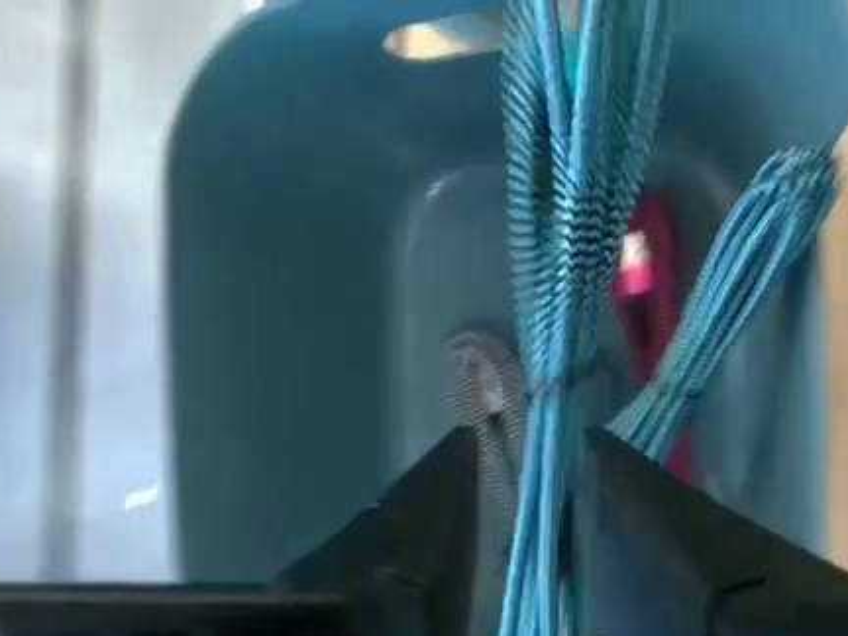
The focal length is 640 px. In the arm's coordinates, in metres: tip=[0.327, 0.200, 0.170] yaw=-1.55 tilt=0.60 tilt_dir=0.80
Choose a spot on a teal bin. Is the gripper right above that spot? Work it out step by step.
Teal bin: at (338, 189)
Spot straight below the gripper: (534, 469)
Gap right in the image ≈ -0.114 m
Gap up in the image ≈ 0.094 m
Image right, in the arm's axes = (cos(yaw), sin(yaw)) = (cos(-1.55), sin(-1.55)) = (0.021, -1.000)
Image up, in the arm's axes = (-sin(yaw), cos(yaw)) = (1.000, 0.021)
Move = gap right × image right + gap up × image up = -0.114 × (0.021, -1.000) + 0.094 × (1.000, 0.021) = (0.092, 0.116) m
New position = tip + move = (0.327, 0.200) + (0.092, 0.116) = (0.419, 0.316) m
Length of the move = √(0.092² + 0.116²) = 0.148 m
Lined up (within 0.02 m)? 0.148 ≥ 0.02, so no
